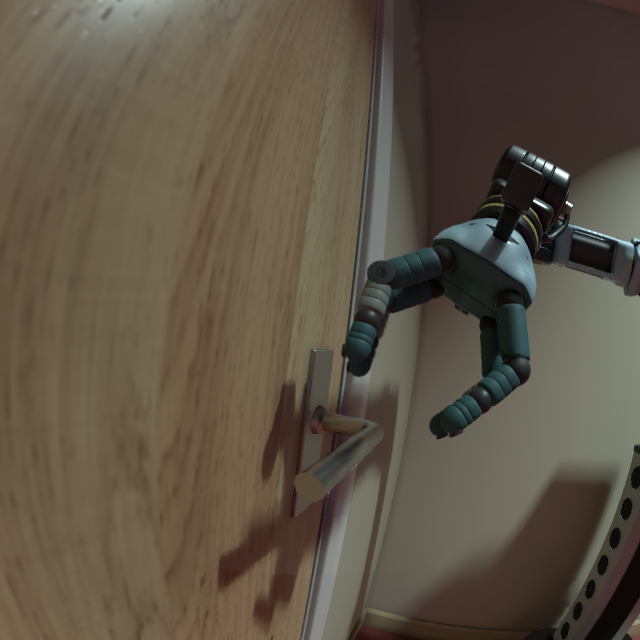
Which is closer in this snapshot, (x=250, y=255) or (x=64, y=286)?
(x=64, y=286)

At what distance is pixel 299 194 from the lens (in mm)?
214

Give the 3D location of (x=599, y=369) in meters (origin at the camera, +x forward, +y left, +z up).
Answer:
(0.696, -0.818, -0.145)

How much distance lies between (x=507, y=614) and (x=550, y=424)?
73.6 centimetres

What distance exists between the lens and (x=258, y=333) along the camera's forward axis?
187 mm

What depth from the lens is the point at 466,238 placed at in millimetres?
194

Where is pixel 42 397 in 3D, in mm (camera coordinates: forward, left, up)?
(74, 87, -24)

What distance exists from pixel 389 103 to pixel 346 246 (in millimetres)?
252

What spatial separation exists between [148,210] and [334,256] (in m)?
0.19

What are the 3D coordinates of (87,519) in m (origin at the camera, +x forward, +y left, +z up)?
(0.084, 0.088, -0.075)

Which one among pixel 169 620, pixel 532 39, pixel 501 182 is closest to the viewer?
pixel 169 620

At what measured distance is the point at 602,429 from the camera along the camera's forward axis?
0.67 metres

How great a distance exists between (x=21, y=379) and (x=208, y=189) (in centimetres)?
11.1

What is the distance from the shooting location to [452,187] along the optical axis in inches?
36.59

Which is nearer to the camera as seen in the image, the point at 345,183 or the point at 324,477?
the point at 324,477

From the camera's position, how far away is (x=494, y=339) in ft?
0.67

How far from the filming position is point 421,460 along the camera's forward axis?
0.89 meters

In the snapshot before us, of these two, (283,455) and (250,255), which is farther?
(283,455)

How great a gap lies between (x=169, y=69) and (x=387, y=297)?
0.17m

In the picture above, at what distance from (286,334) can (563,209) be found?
0.27 meters

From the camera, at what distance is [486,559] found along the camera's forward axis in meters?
0.75

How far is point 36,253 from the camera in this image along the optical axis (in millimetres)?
70

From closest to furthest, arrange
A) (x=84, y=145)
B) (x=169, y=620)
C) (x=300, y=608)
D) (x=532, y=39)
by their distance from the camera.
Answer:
(x=84, y=145) < (x=169, y=620) < (x=300, y=608) < (x=532, y=39)
